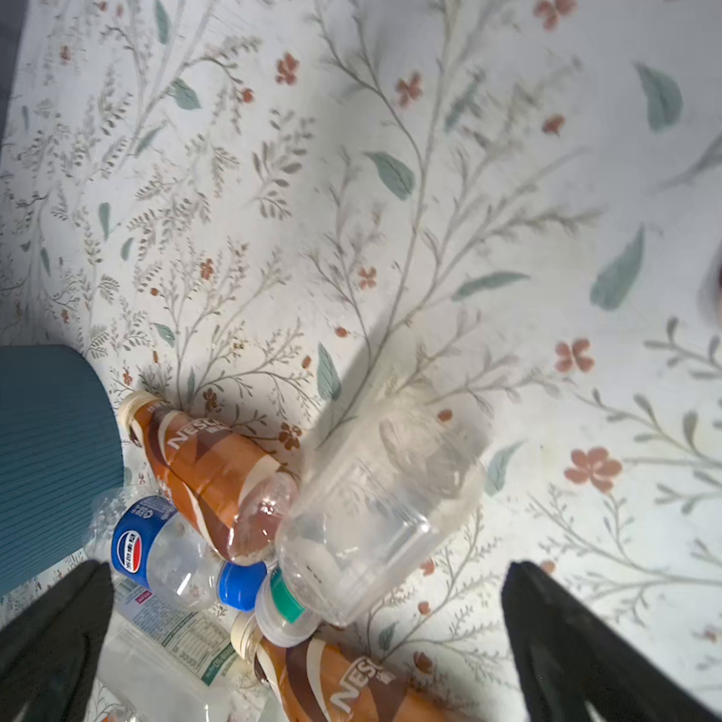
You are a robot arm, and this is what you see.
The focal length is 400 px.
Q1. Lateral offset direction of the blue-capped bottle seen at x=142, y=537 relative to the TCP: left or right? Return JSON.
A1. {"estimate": "left"}

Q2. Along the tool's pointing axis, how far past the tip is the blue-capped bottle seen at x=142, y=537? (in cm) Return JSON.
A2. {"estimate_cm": 14}

